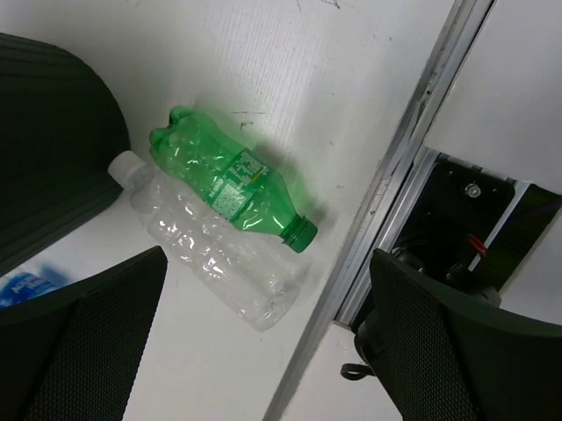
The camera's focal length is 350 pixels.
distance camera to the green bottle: 27 centimeters
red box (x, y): Red box not visible
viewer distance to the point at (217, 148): 28 centimeters
